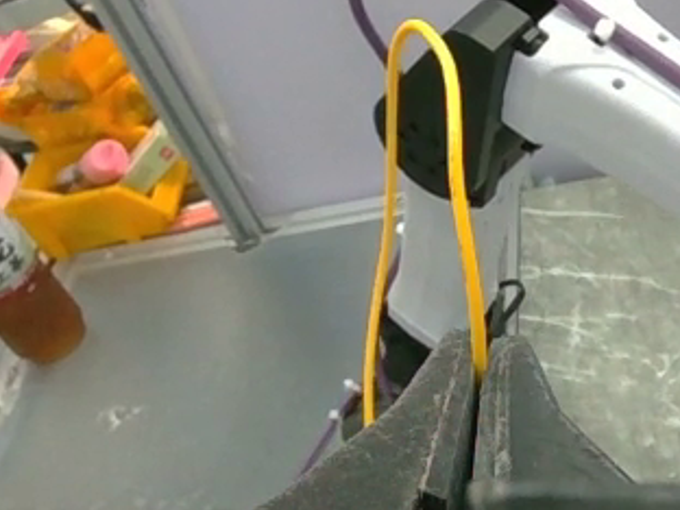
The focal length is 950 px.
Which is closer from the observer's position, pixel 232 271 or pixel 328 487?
pixel 328 487

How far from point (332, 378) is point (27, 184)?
0.49 metres

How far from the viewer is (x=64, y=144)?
116.4 centimetres

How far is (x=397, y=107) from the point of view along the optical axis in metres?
0.44

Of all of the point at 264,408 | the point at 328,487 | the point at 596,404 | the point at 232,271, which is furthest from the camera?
the point at 232,271

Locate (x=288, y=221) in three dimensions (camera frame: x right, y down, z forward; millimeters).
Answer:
(-50, -37, 1050)

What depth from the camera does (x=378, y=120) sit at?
18.42 inches

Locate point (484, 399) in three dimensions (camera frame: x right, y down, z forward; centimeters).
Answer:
(1.7, 1.7, 10.9)

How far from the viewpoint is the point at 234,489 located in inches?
31.87

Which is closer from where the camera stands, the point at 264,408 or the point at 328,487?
the point at 328,487

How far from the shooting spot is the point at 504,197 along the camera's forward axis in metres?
0.50

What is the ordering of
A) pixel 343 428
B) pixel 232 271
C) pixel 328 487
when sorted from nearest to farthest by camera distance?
pixel 328 487, pixel 343 428, pixel 232 271

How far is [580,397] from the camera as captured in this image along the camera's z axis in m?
0.74

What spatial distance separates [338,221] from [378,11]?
0.789ft

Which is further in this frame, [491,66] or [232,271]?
[232,271]

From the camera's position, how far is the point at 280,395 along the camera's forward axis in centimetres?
86.5

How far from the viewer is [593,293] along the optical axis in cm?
82.0

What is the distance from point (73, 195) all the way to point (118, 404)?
10.87 inches

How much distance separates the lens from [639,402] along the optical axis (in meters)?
0.72

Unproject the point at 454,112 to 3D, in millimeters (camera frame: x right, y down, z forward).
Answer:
(48, -59, 385)

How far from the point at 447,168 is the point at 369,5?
1.533ft

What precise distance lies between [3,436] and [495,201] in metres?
0.64

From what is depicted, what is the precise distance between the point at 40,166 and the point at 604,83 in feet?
3.04
